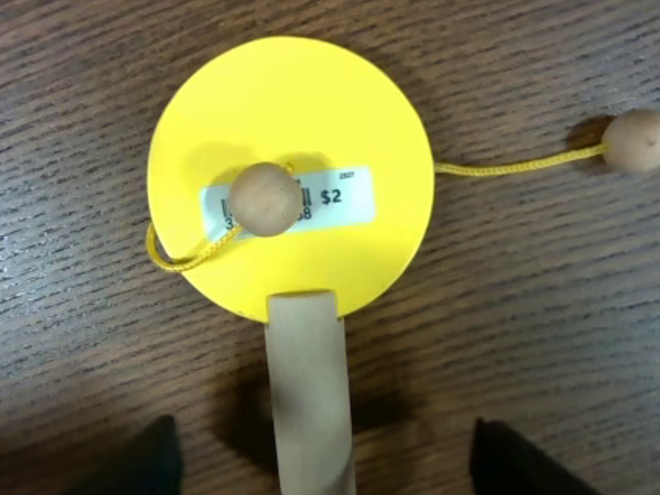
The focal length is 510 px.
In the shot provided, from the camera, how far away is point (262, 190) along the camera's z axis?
0.079 m

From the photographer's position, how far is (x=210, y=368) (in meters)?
0.107

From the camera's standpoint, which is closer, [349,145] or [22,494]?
[349,145]

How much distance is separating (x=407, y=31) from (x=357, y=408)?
3.05 inches

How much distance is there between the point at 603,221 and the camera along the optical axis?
0.103 meters

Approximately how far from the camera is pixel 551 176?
0.101 metres

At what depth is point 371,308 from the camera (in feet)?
0.345

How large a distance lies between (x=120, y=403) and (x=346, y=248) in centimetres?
6.1

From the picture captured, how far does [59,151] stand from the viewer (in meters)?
0.098

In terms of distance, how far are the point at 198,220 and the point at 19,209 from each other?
0.040 m

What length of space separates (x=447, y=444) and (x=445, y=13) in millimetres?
90

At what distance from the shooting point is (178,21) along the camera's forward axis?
3.71 inches

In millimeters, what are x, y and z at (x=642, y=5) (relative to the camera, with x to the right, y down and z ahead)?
(60, -47, 96)

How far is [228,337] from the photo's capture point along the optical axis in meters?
0.106

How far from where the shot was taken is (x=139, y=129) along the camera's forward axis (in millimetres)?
98

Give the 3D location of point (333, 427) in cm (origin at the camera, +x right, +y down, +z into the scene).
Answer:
(0.1, 3.4, 9.3)

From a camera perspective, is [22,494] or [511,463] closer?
[511,463]

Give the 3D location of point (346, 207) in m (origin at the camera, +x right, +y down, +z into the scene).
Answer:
(0.003, -0.007, 0.089)

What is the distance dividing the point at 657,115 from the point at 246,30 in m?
0.077

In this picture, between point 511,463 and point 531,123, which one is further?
point 531,123
